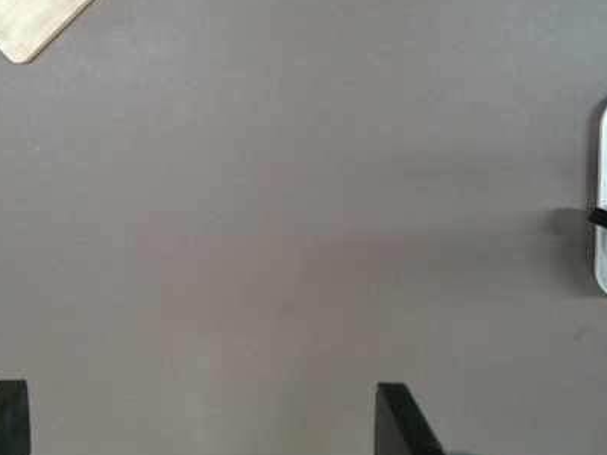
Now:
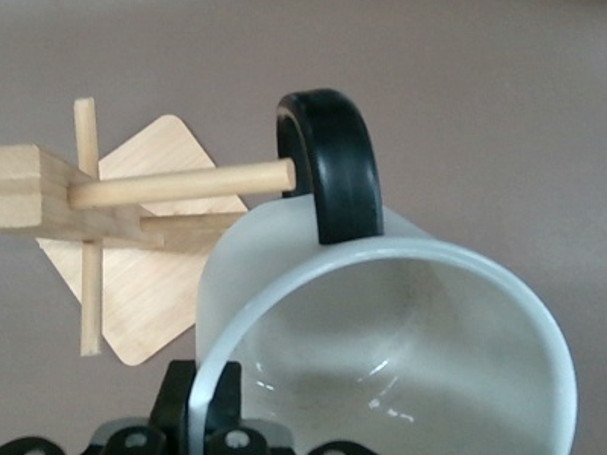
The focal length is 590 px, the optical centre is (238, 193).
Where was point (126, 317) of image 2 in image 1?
[8, 25]
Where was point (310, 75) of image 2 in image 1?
out of view
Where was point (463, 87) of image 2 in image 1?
out of view
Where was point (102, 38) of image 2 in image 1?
out of view
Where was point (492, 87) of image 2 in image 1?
out of view
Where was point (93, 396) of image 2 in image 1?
out of view
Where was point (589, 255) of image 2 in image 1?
out of view
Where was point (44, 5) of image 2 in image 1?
out of view
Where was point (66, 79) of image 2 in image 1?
out of view
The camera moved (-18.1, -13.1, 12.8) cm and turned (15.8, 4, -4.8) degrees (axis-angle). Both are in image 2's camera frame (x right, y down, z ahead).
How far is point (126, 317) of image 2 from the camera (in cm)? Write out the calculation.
Same point in image 1: (8, 25)
Lens distortion: small
Corrected for the turn = (8, 25) rotated by (-15.8, -4, 4.8) degrees = (-22, 170)
Parallax in x = -22 - 126 = -148 px
Pixels from centre = -22 - 238 = -260 px
Depth = (focal length * move right - pixels from centre * move ahead) / parallax = (590 * (-18.1) - (-260) * 12.8) / (-148) = (-10679 - (-3328)) / (-148) = -7351 / (-148) = 49.7 cm
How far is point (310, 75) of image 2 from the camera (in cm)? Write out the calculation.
Same point in image 1: out of view, so can't triangulate
Depth by eye: about 52.9 cm
